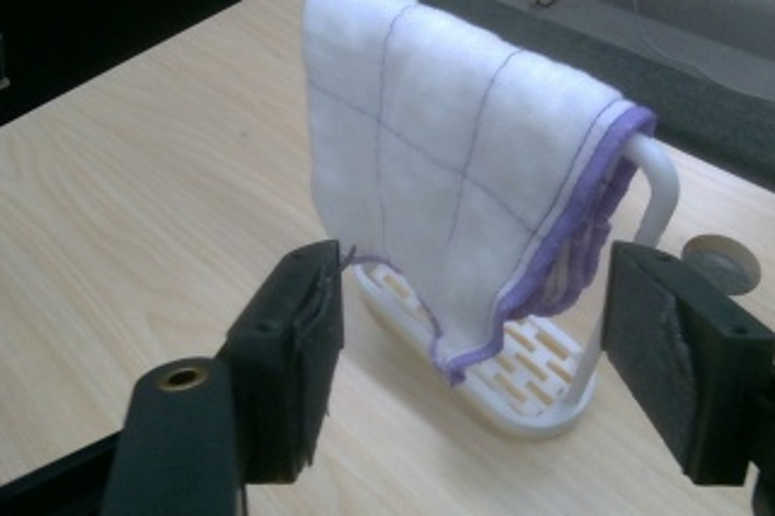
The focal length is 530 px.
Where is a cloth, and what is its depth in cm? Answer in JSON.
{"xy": [471, 173], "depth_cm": 18.0}
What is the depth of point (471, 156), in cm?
17.6
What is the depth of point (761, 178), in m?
1.215
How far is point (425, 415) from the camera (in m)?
0.298
